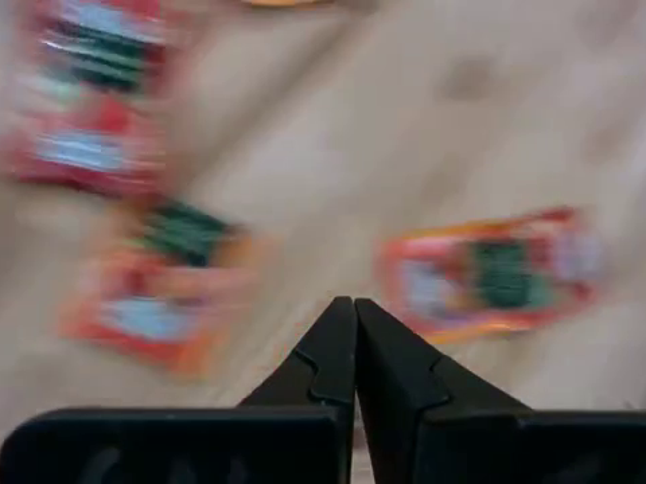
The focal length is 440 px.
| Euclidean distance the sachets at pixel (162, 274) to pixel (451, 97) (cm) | 19.2 |
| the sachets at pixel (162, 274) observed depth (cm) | 20.3 |
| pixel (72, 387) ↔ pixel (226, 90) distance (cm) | 15.8 |
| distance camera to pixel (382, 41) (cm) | 24.9 |
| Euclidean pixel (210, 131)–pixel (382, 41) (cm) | 11.3 |
